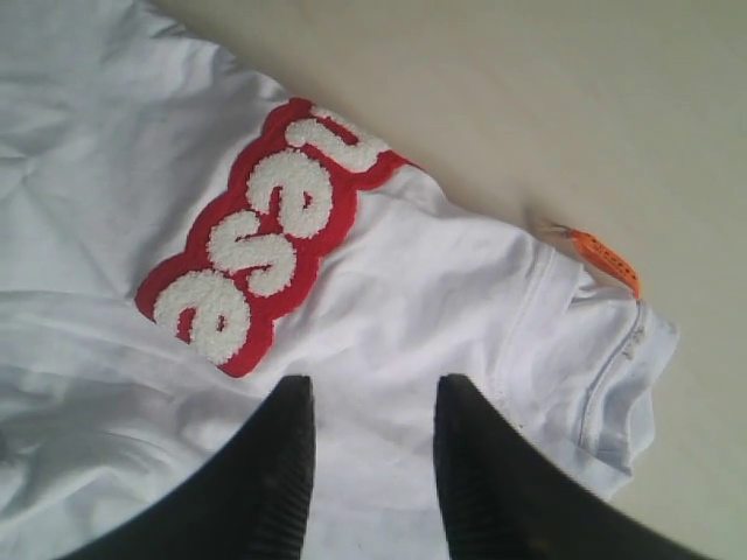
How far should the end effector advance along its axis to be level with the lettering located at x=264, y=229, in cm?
About 16.4 cm, forward only.
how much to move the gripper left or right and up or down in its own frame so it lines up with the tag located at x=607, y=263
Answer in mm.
Go 128 mm right and 39 mm down.
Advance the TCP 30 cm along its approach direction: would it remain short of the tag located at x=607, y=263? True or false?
False
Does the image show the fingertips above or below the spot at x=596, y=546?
In the image, the fingertips are above the spot at x=596, y=546.
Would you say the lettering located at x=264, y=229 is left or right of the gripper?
Left.
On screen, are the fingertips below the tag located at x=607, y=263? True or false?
True.
